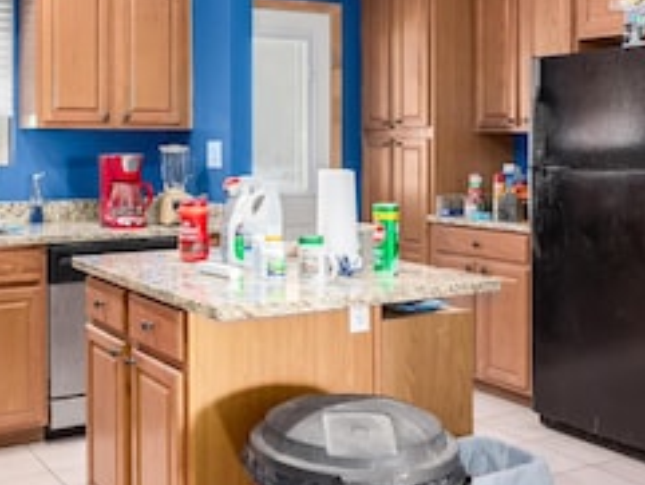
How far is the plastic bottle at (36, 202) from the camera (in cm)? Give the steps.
Edge pixels: (37, 171), (36, 226)
Actual size ≈ 28.0 cm
Apparent size = √((37 - 36)² + (226 - 171)²) = 55 px
Focal length ≈ 880 px
Distance = focal length · actual size / apparent size = 880 · 28.0 / 55 = 448.0 cm
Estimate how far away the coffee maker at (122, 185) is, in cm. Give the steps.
Edge pixels: (125, 153), (125, 227)
Actual size ≈ 37.3 cm
Apparent size = 227 - 153 = 74 px
Distance = focal length · actual size / apparent size = 880 · 37.3 / 74 = 443.6 cm
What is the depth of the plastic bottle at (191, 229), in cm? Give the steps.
Edge pixels: (193, 197), (194, 262)
Actual size ≈ 21.3 cm
Apparent size = √((194 - 193)² + (262 - 197)²) = 65 px
Distance = focal length · actual size / apparent size = 880 · 21.3 / 65 = 288.4 cm
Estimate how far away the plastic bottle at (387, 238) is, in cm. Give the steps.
Edge pixels: (385, 202), (385, 274)
Actual size ≈ 22.2 cm
Apparent size = 274 - 202 = 72 px
Distance = focal length · actual size / apparent size = 880 · 22.2 / 72 = 271.3 cm
